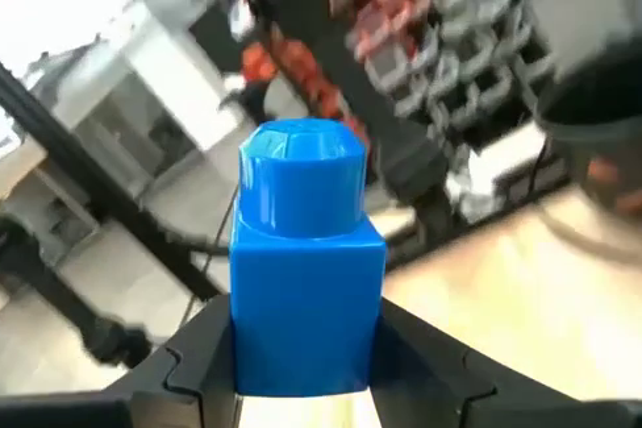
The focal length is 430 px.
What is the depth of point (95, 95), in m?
5.297
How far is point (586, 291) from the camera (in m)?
0.409
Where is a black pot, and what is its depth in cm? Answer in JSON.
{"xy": [608, 111], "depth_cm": 44.9}
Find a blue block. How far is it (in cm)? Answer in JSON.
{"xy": [307, 244], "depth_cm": 8.3}
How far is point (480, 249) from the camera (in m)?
0.542
